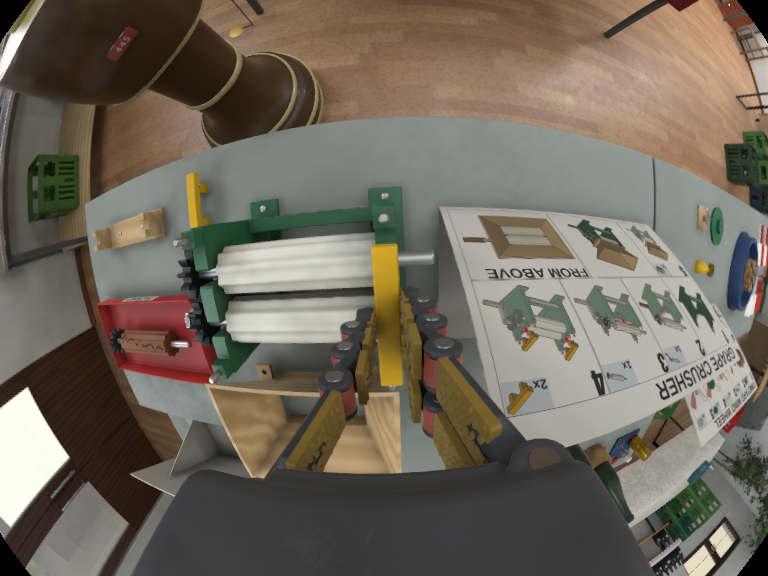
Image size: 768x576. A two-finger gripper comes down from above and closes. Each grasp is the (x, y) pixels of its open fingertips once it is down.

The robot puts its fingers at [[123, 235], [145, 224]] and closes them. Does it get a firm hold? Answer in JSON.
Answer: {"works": false, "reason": "too_narrow"}

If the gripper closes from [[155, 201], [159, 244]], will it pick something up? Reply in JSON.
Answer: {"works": false, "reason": "off_balance"}

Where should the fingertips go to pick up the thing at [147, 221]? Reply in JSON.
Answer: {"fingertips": [[131, 211], [136, 249]]}

